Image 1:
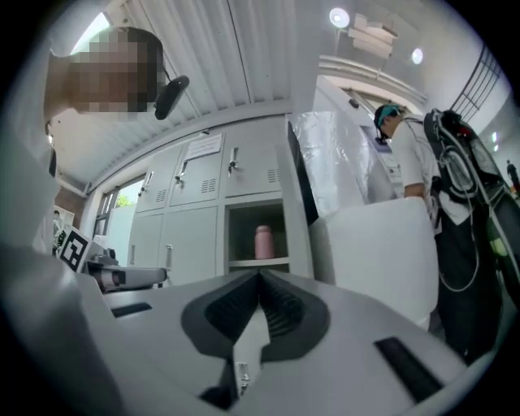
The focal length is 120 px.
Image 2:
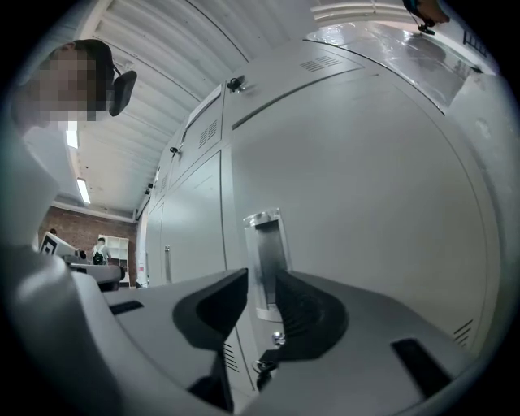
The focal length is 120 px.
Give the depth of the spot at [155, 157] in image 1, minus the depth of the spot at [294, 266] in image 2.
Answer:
556 mm.
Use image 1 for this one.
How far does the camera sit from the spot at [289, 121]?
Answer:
~621 mm.
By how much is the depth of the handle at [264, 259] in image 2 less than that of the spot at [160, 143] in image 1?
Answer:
1285 mm.
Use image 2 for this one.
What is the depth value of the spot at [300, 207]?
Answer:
~120 mm.
